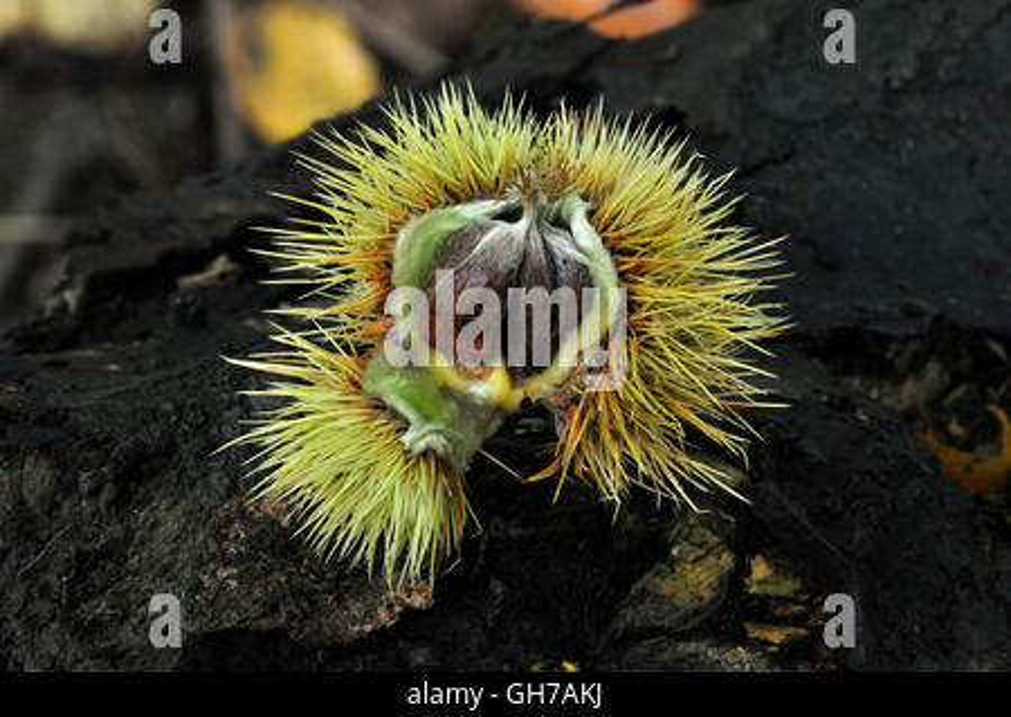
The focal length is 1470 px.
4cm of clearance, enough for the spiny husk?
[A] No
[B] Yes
A
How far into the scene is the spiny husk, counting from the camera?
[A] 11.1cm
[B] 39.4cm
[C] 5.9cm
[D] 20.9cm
D
